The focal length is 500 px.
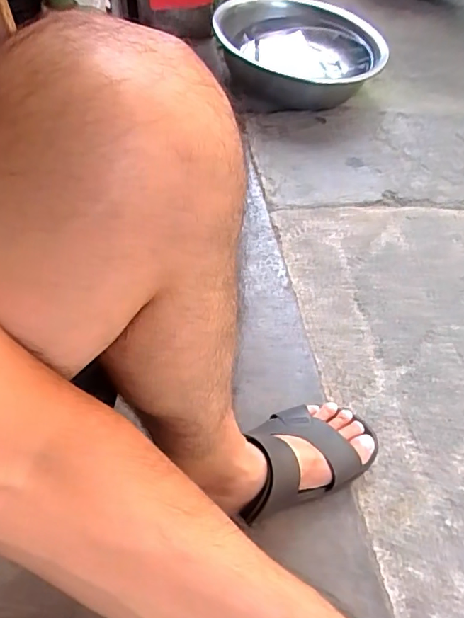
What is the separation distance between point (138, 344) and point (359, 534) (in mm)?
418

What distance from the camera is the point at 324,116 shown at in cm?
101.5

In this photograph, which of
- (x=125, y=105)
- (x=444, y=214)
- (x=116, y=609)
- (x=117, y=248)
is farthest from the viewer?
(x=444, y=214)

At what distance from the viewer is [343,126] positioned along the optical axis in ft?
3.306

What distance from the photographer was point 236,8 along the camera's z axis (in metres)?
1.069

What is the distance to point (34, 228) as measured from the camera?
199mm

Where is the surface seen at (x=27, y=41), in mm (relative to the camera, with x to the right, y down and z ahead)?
(-82, -107, 198)

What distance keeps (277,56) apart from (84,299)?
1096mm

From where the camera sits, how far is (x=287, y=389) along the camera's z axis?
66.2 centimetres

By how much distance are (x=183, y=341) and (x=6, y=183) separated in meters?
0.127

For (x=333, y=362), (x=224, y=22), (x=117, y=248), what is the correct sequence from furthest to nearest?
(x=224, y=22)
(x=333, y=362)
(x=117, y=248)

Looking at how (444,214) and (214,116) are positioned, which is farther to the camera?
(444,214)

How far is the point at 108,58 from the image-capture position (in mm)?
191

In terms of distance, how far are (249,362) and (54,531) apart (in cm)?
45.2

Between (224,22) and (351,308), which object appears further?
(224,22)

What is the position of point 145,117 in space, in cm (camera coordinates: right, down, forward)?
(-3.3, -7.3, 19.0)

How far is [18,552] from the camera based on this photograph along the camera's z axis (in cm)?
23.9

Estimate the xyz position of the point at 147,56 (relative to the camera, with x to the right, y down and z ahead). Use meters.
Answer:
(-0.034, -0.103, 0.202)

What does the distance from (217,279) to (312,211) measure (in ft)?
2.036

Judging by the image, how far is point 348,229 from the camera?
2.785 ft

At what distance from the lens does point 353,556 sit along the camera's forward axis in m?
0.544

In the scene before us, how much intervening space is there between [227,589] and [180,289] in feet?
0.528

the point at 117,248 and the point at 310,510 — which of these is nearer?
the point at 117,248
